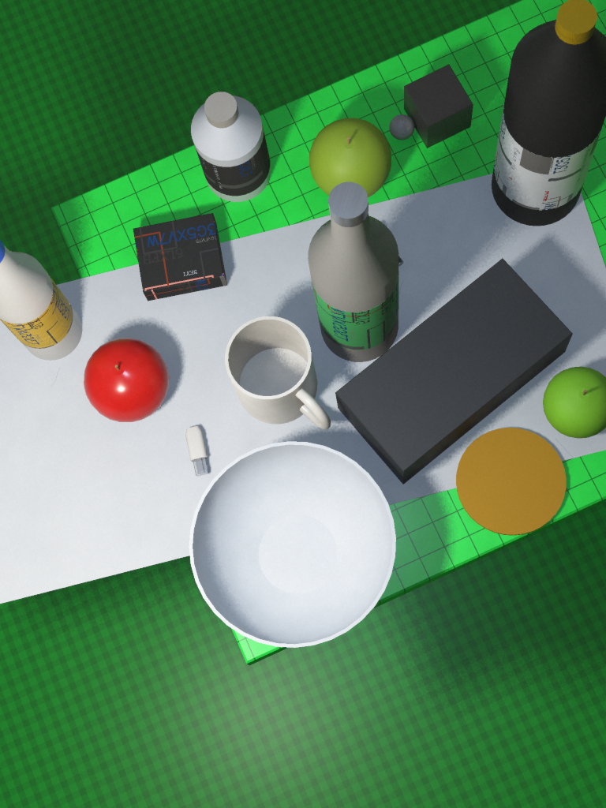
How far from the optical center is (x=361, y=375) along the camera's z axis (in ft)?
3.964

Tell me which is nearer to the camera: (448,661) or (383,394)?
(383,394)

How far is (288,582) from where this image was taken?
122.0cm

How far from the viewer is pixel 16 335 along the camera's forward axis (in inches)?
48.43

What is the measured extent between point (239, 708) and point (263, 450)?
0.785 meters

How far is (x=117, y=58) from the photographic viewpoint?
7.014ft

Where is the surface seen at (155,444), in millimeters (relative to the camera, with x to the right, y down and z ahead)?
(-141, 39, 1266)

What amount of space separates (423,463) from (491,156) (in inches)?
12.88

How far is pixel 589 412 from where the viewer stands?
46.71 inches

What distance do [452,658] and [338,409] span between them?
718mm

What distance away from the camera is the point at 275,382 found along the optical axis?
1.270m

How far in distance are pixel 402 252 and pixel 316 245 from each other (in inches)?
8.97

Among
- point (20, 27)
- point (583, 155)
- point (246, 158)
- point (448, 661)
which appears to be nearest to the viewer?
point (583, 155)

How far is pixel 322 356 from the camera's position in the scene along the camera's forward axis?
50.29 inches

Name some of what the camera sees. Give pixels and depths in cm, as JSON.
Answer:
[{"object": "box", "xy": [180, 256], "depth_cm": 128.5}, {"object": "plug", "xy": [197, 450], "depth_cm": 125.0}]

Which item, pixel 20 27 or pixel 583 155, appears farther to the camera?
pixel 20 27

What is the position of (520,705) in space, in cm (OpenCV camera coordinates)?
(30.3, 41.9, 183.8)

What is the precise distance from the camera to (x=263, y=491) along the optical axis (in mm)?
1228
